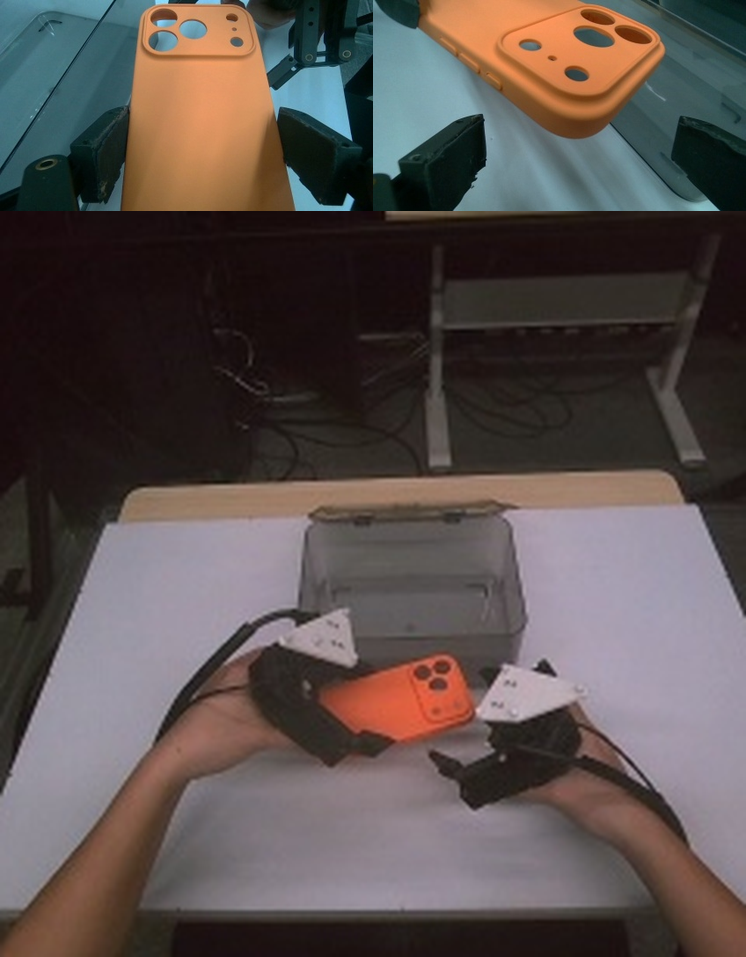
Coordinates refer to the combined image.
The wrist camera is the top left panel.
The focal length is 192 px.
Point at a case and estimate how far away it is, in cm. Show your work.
Pixel: (202, 109)
Edge pixels: (130, 107), (273, 107)
Size in the image = 273 - 130 = 143 px
Real size: about 6.8 cm
Depth = focal length * real size / size in the image = 192 * 6.8 / 143 = 9.1 cm
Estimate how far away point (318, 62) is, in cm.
13.4
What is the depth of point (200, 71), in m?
0.098
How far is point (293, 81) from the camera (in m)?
0.217
